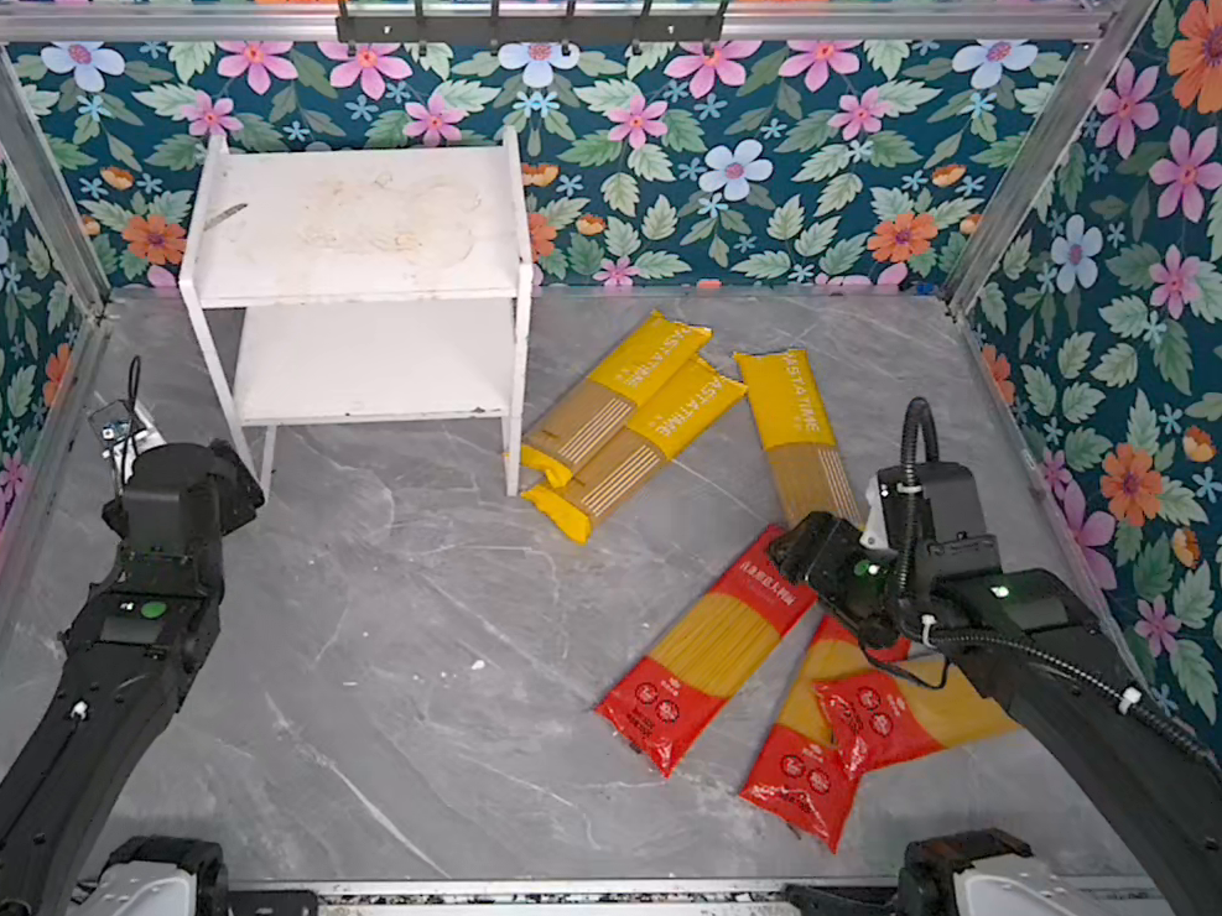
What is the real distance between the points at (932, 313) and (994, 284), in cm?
8.4
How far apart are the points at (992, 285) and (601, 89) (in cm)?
60.8
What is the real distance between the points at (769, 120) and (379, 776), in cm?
83.5
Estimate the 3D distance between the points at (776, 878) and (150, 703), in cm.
56.5
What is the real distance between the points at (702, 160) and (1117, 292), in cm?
46.9
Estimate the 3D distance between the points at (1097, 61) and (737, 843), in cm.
87.5
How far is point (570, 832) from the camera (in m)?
0.814
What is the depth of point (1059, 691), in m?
0.525
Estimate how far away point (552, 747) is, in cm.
86.3
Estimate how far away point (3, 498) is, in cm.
107.0
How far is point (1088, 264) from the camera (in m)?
1.015
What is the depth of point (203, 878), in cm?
67.0
